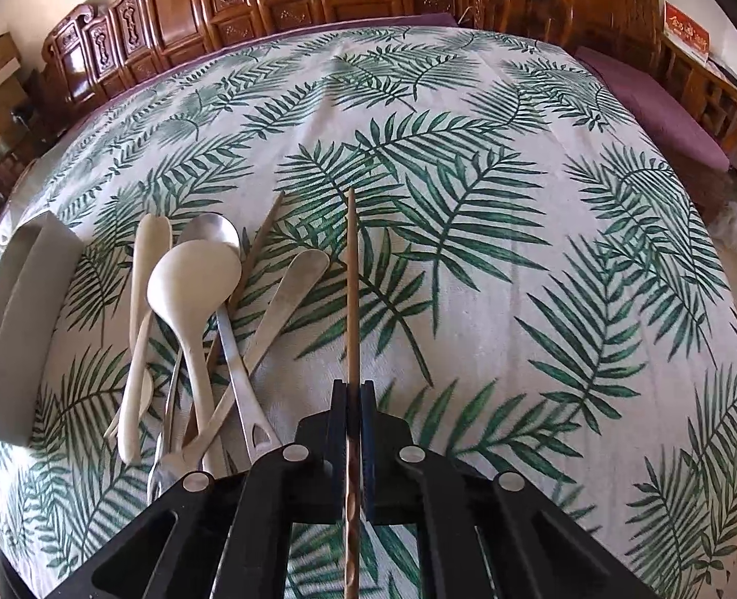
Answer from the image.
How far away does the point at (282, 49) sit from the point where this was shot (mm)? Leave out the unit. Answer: 359
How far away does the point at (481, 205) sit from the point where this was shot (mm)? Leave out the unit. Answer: 174
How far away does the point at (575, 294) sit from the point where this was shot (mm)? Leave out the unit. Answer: 143
